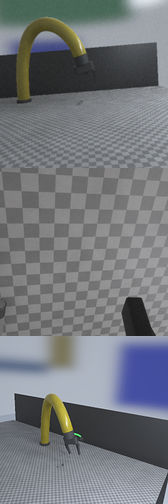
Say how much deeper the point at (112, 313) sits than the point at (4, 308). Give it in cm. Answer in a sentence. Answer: My estimate is 6.2 cm.
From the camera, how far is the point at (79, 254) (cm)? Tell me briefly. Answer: About 18.5 cm from the camera.
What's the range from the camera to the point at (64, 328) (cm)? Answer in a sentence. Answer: The point at (64, 328) sits about 23.2 cm away.
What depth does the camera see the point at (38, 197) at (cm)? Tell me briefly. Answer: 14.9 cm from the camera.
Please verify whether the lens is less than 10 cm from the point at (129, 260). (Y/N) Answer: N
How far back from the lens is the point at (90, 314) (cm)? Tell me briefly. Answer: About 23.2 cm from the camera.
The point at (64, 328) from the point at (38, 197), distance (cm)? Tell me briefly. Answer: About 16.7 cm, straight-line.
